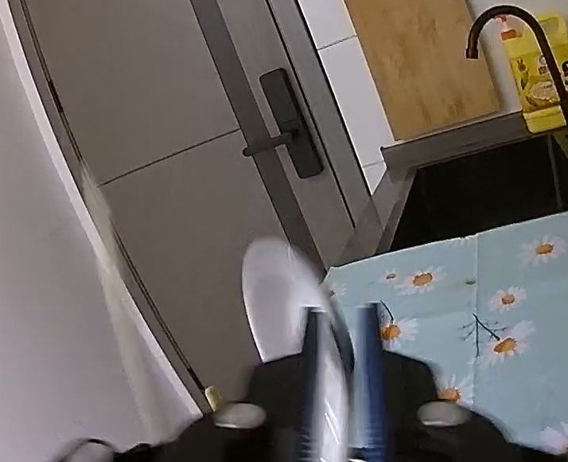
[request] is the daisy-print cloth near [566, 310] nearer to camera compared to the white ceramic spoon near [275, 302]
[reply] No.
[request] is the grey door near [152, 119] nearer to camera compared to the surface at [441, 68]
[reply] No.
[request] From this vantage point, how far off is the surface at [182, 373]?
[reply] That's 175.1 cm.
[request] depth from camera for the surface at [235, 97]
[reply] Roughly 122.5 cm from the viewpoint.
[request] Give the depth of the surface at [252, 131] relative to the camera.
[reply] Estimated at 125.1 cm.
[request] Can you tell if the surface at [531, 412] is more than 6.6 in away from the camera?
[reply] Yes.
